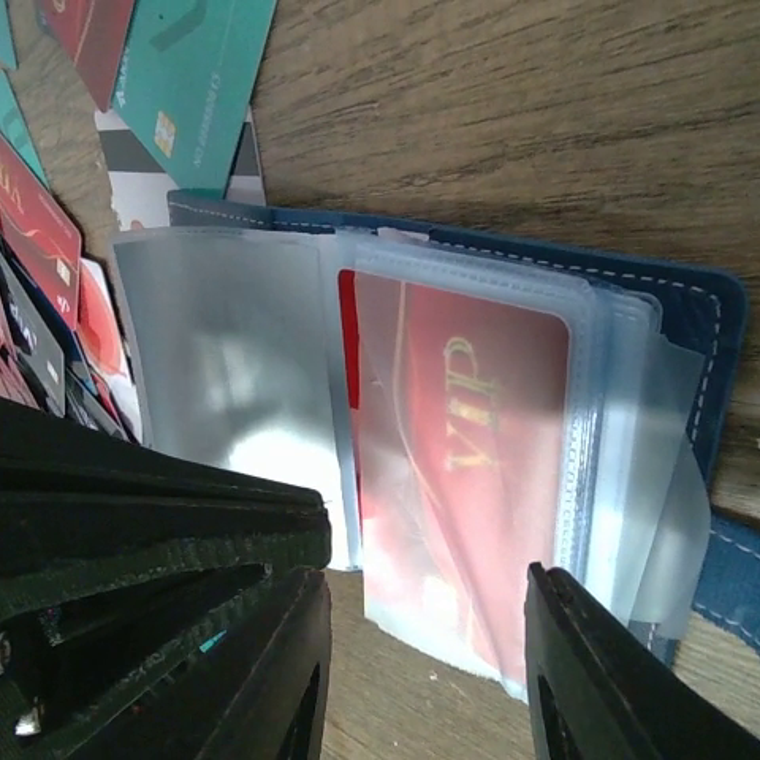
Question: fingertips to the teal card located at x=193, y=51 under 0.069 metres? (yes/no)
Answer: No.

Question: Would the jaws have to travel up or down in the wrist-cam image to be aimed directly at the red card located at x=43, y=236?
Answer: Up.

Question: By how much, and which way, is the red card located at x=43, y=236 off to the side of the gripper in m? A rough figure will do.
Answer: 0.16 metres left.

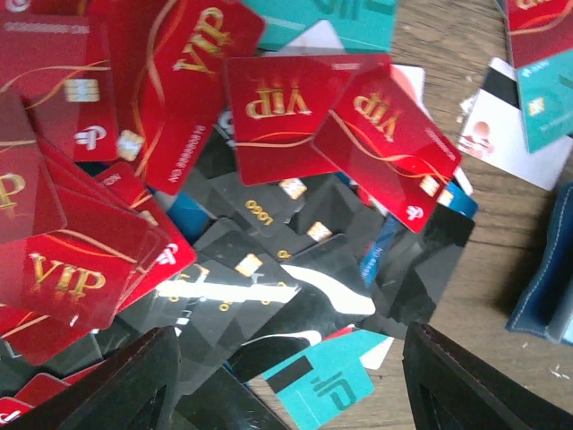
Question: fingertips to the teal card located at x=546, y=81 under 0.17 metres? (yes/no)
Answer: No.

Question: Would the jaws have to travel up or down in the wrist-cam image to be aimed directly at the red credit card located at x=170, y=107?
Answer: Up.

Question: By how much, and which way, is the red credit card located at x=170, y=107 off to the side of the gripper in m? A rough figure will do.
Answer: 0.05 metres left.

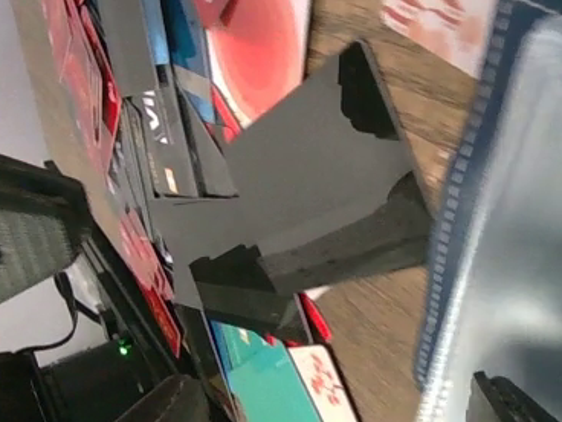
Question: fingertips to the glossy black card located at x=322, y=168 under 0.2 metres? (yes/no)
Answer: Yes.

